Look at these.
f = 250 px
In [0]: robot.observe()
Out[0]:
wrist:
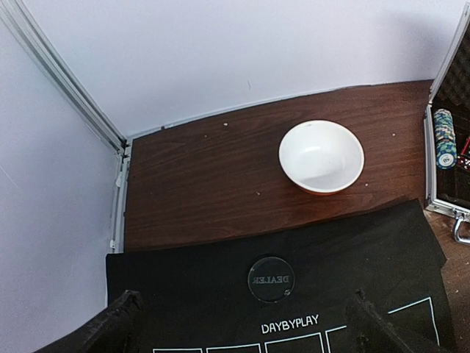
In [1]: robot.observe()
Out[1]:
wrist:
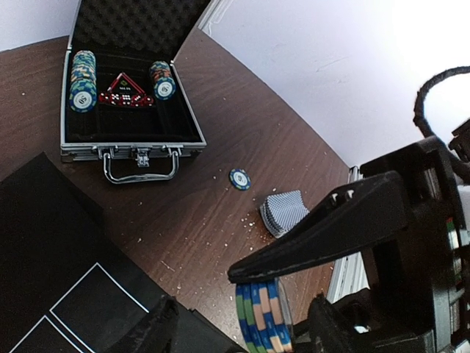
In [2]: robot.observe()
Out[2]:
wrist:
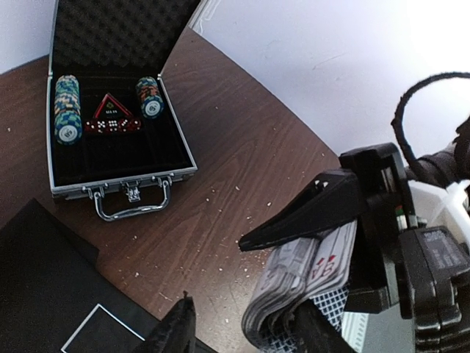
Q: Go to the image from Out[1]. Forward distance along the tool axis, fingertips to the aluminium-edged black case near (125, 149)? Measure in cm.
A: About 20.9cm along the axis.
